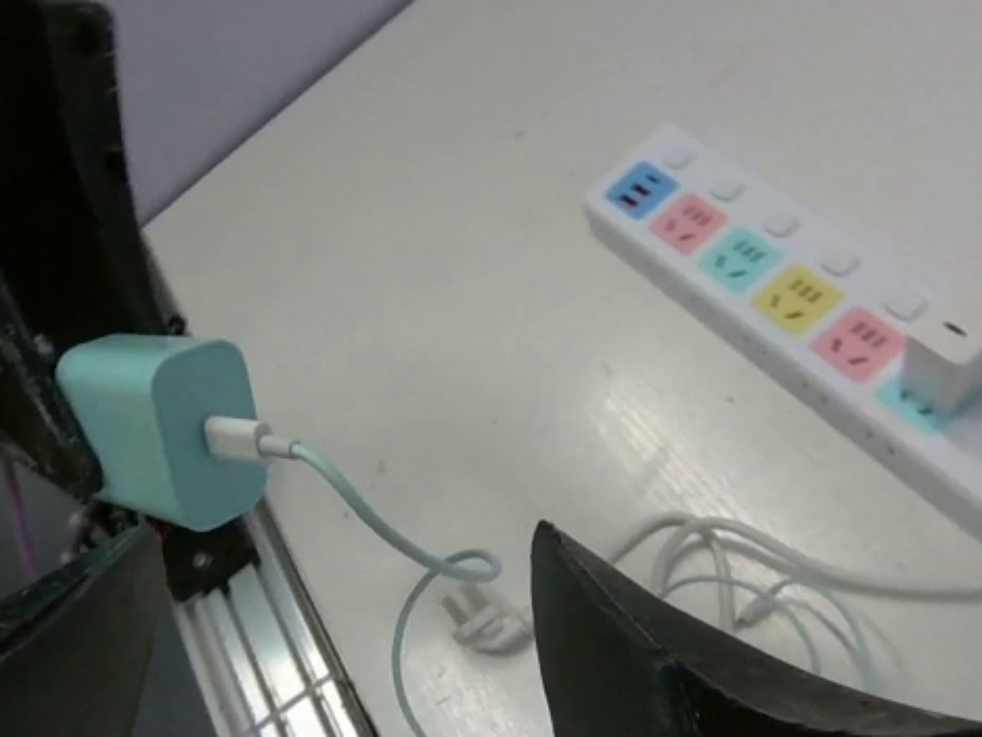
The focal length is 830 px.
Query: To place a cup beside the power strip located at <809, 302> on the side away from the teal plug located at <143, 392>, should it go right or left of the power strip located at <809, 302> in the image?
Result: right
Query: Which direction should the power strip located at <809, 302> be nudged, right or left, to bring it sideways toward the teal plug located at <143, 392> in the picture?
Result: left
